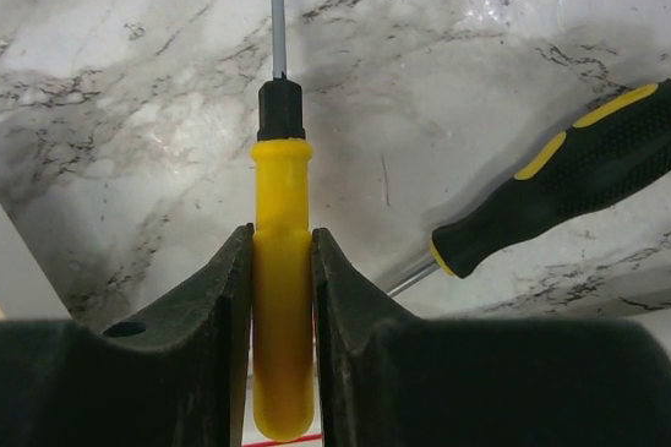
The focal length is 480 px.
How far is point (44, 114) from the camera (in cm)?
18.7
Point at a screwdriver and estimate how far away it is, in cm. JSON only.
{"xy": [282, 153], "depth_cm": 13.5}
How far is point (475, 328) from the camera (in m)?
0.034
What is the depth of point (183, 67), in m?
0.171
